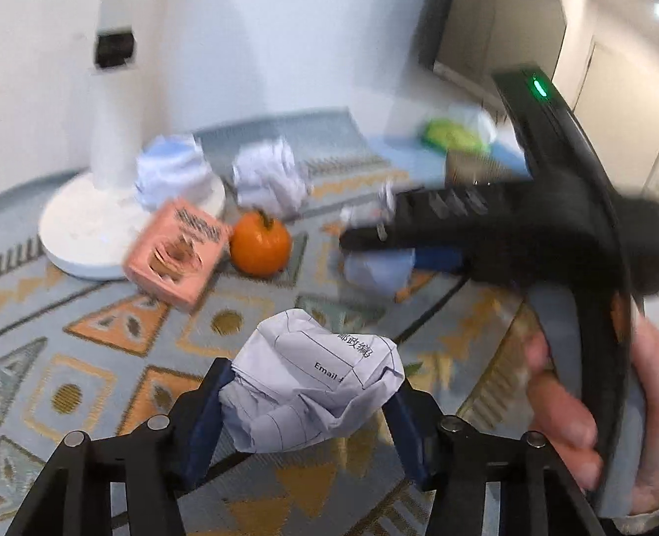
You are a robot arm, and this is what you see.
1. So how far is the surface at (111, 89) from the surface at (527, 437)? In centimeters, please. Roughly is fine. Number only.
27
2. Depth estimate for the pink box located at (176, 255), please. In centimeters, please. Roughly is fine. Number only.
13
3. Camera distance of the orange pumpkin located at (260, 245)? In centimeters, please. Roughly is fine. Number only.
15
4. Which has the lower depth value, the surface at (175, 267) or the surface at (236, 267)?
surface at (175, 267)
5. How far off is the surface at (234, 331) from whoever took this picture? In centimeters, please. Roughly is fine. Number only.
14
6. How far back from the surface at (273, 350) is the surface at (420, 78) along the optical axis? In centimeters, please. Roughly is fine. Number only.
36
